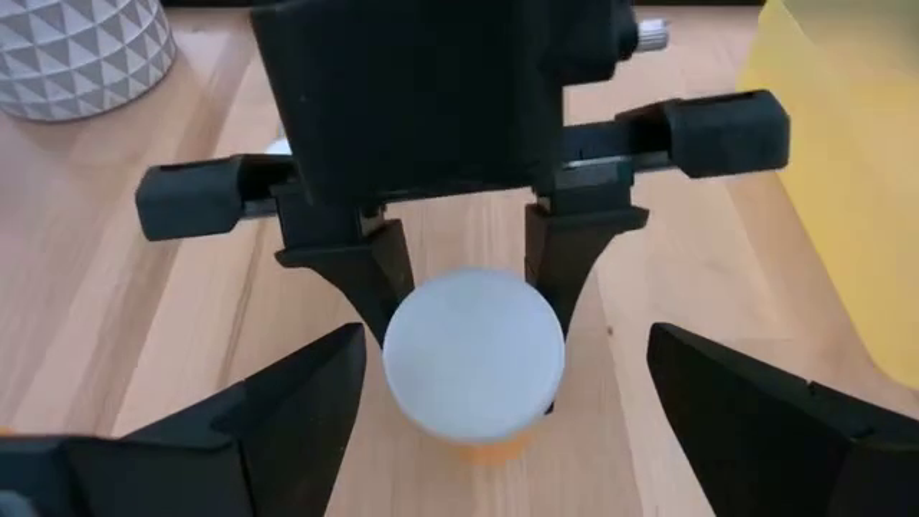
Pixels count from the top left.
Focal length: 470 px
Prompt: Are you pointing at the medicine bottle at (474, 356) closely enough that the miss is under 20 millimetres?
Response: yes

